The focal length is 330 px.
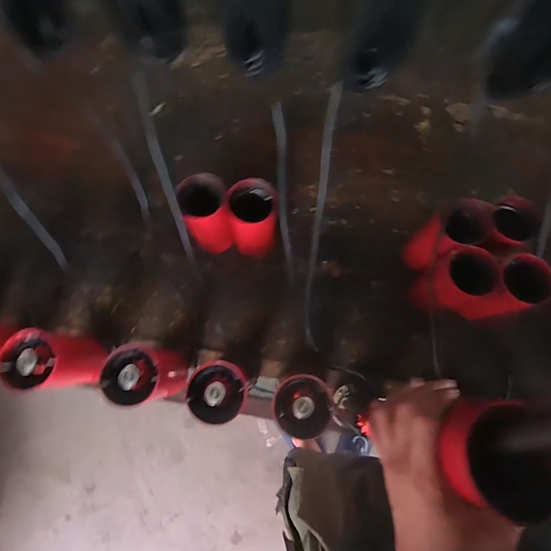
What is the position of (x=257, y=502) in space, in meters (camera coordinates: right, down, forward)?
(-0.068, 0.853, 1.237)

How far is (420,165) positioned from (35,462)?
5.595ft

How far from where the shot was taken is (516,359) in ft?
1.932

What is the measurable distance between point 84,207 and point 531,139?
982 mm

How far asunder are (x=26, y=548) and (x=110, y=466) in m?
0.362

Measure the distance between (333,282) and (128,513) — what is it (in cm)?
130.1

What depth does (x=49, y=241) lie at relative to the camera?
51.5cm

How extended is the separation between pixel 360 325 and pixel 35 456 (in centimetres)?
145.8

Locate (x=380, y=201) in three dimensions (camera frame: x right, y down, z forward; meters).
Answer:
(0.217, -0.153, 0.684)

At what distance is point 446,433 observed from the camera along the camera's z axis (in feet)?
0.829

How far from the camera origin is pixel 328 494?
0.533 metres

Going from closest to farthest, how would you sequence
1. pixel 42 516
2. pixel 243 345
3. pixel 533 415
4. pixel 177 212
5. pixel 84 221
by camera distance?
pixel 533 415, pixel 177 212, pixel 243 345, pixel 84 221, pixel 42 516

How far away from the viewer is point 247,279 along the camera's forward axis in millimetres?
643

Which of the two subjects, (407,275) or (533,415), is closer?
(533,415)

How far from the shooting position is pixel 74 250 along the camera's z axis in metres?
0.678

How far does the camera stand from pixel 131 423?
53.20 inches

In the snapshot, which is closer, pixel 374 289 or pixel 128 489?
pixel 374 289

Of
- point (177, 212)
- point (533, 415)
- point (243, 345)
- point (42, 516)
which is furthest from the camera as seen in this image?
point (42, 516)

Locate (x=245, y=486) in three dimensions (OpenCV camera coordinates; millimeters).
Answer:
(-113, 801, 1249)

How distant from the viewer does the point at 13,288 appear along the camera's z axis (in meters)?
0.608

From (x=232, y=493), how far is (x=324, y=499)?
35.27 inches

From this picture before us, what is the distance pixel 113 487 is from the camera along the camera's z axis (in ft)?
4.248

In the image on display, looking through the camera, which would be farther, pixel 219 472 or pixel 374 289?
pixel 219 472
